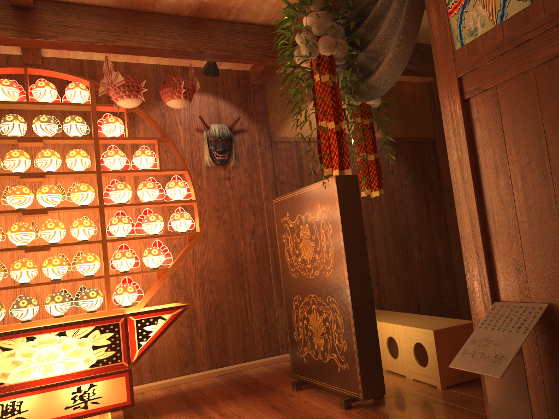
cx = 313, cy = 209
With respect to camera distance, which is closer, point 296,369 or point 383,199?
point 296,369

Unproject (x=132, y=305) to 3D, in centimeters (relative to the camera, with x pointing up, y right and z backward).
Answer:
(-72, -136, -362)

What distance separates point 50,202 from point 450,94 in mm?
2390

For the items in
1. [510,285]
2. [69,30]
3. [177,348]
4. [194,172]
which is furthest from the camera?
[194,172]

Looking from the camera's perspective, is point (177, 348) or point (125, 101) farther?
point (177, 348)

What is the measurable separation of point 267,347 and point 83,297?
162 cm

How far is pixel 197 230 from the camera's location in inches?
131

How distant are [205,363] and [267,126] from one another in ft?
6.76

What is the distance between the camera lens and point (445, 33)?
6.87 feet

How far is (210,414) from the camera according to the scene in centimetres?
276

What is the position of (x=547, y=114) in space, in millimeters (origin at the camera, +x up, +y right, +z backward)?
(337, 829, -1706)

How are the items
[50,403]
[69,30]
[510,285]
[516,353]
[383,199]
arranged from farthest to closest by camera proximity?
[383,199]
[69,30]
[50,403]
[510,285]
[516,353]

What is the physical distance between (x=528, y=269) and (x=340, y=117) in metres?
1.42

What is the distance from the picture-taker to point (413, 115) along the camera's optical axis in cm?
507

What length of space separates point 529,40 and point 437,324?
1757 mm

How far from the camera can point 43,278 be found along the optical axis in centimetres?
339

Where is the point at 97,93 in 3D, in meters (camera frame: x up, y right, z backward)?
(0.90, -1.66, -3.72)

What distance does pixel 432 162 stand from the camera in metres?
5.09

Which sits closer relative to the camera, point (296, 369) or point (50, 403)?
point (50, 403)

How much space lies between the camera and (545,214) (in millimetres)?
1742

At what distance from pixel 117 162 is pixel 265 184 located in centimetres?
139

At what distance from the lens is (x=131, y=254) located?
3.09 metres

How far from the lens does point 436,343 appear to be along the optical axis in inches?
108
